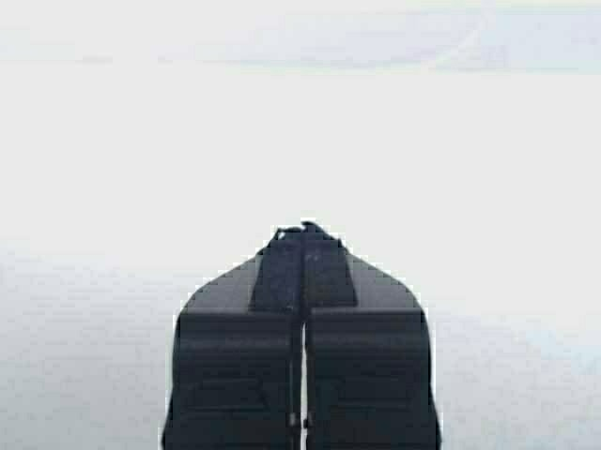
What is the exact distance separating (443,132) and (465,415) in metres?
0.287

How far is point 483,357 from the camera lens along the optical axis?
1.470ft

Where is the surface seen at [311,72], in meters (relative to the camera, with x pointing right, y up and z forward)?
(-0.018, 0.165, 0.719)

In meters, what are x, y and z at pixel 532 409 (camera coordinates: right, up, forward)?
(0.143, -0.139, 0.416)

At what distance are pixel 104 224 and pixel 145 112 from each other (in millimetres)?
177

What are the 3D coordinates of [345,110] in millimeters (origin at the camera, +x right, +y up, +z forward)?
(20, 110, 660)

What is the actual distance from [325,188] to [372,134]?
0.268 ft

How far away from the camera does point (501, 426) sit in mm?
415

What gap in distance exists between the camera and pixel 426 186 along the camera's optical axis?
0.565 metres

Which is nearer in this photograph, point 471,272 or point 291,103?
point 471,272

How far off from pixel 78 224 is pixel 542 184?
1.564 ft

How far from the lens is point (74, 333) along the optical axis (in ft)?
1.828

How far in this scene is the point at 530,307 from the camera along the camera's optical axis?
18.26 inches

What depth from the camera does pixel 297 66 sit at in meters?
0.734

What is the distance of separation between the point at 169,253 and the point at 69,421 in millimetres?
173

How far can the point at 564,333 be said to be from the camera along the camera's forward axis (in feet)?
1.459

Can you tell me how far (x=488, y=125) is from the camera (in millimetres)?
595

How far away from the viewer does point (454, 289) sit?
1.607 feet

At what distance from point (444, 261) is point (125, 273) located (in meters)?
0.308

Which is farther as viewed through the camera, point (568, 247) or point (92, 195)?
point (92, 195)
